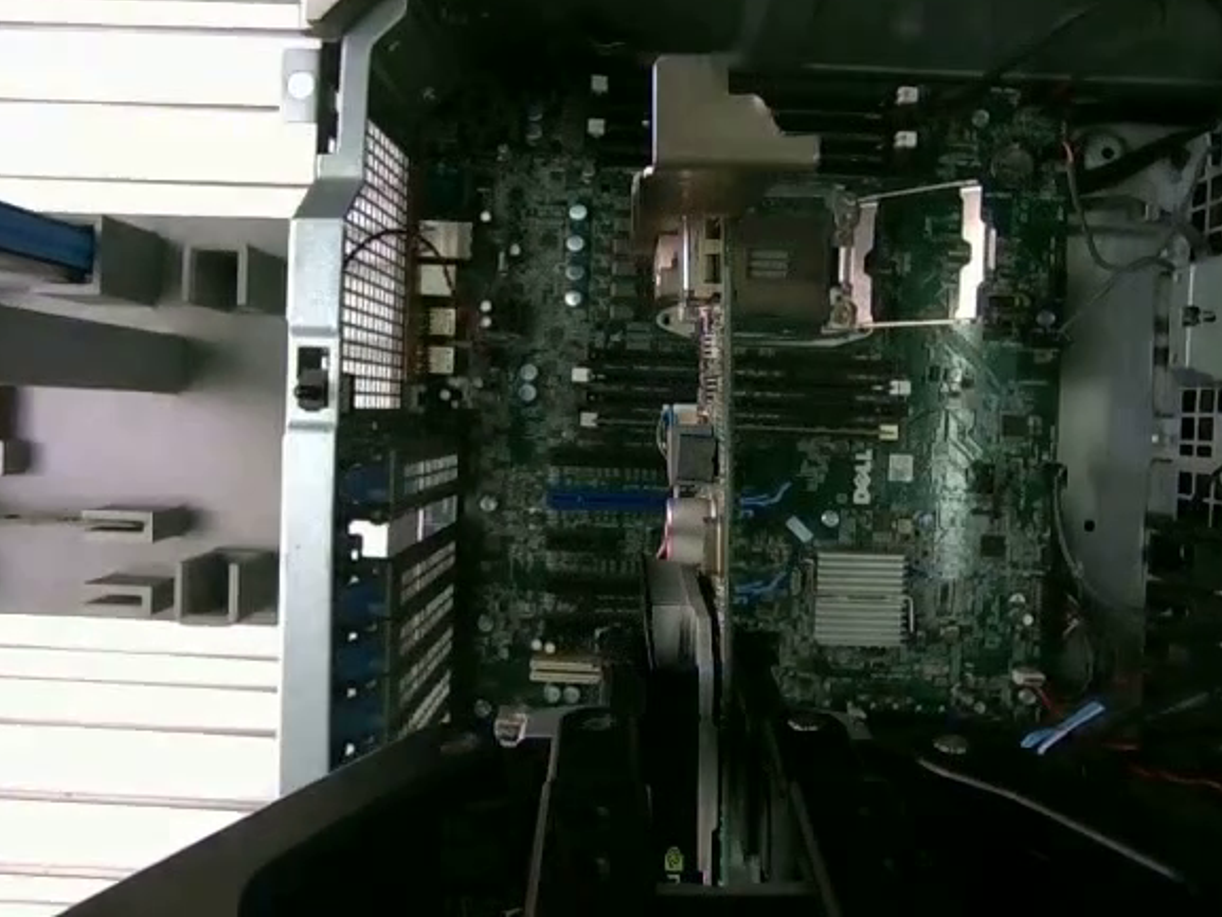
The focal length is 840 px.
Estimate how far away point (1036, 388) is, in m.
0.398
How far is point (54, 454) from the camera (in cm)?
42.5
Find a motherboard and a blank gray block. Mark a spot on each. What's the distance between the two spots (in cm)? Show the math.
Motherboard: at (890, 536), depth ≈ 40.1 cm
Blank gray block: at (15, 346), depth ≈ 30.4 cm
Offset in the image plane ≈ 36.0 cm
Depth offset = 40.1 − 30.4 = 9.7 cm
Distance = √(offset in the image plane² + depth offset²) = √(36.0² + 9.7²) = 37.3 cm
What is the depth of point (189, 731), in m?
0.429
